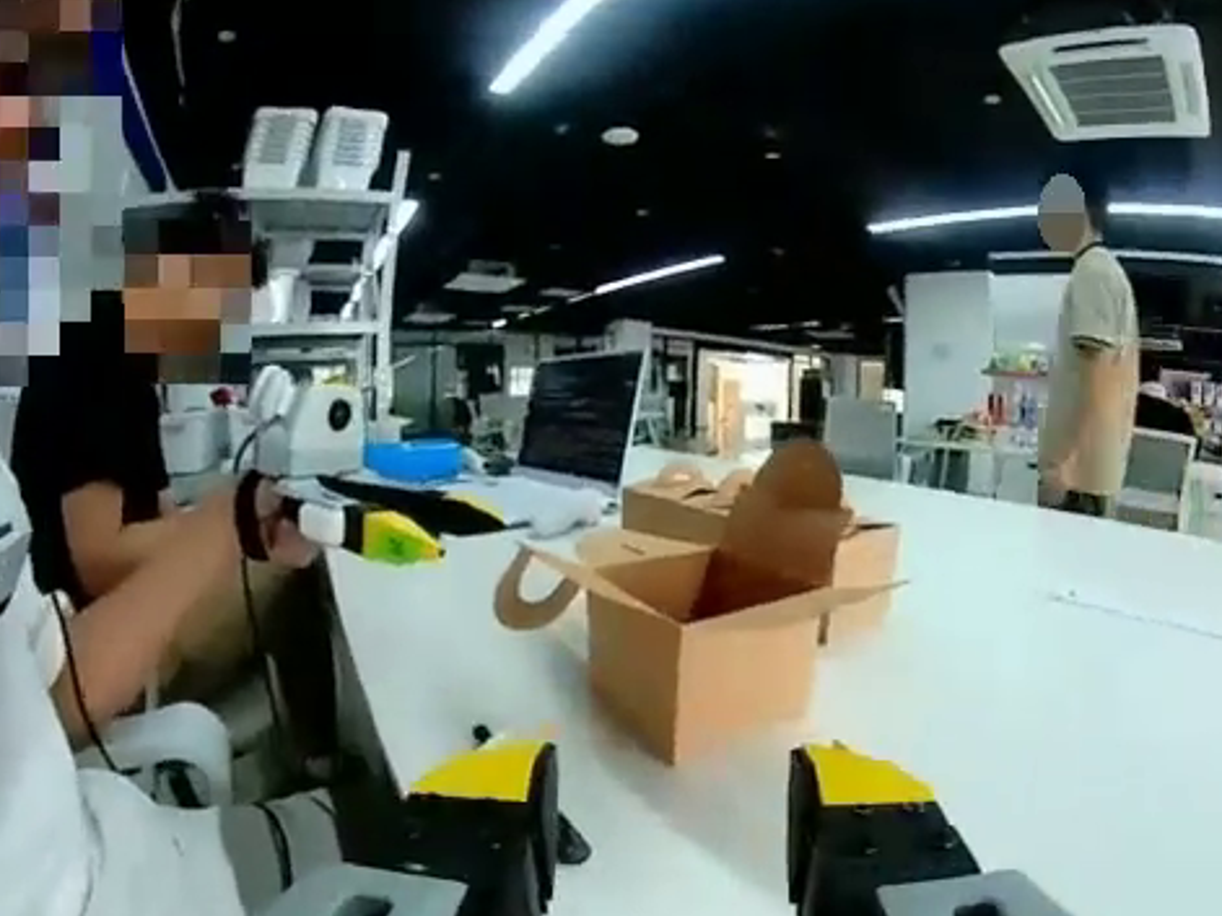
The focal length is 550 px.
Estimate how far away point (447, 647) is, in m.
0.371
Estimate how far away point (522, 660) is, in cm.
36.4
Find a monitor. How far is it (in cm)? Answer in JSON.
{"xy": [579, 411], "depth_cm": 96.4}
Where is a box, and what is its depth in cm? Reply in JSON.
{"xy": [701, 631], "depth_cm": 24.2}
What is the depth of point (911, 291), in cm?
495.8
